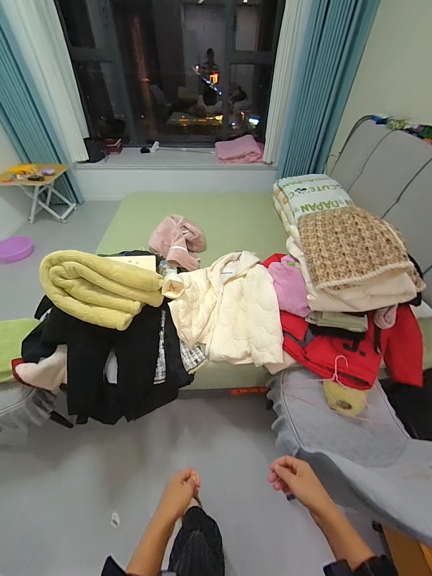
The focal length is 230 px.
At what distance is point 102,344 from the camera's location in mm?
893

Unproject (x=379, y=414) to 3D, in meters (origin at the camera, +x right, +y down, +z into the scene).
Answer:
(0.609, 0.471, 0.853)

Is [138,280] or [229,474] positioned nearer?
[138,280]

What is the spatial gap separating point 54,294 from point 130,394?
0.481 metres

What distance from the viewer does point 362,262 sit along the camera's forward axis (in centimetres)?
80.8

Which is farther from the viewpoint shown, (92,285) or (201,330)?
(201,330)

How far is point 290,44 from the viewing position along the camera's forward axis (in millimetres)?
1966

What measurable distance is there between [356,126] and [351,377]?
6.181 feet

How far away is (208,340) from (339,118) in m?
2.464

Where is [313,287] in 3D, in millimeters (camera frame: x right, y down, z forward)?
(373, -1, 875)

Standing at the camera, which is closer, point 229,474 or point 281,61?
point 229,474

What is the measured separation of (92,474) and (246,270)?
1242 millimetres

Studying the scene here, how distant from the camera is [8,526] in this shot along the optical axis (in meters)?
0.949

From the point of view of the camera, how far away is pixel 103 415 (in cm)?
87.2

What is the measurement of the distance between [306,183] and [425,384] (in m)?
1.334

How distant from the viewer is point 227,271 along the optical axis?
1.353 meters

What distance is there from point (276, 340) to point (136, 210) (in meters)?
1.466

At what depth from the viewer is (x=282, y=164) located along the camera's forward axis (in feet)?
7.957

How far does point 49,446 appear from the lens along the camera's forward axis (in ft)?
3.728

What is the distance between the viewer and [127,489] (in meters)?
1.079

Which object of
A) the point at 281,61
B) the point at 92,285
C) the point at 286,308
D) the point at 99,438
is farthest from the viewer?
the point at 281,61

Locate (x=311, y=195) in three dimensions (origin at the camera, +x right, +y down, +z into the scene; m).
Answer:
(0.629, -0.609, 1.508)

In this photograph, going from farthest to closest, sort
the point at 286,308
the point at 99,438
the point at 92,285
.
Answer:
the point at 99,438 → the point at 286,308 → the point at 92,285
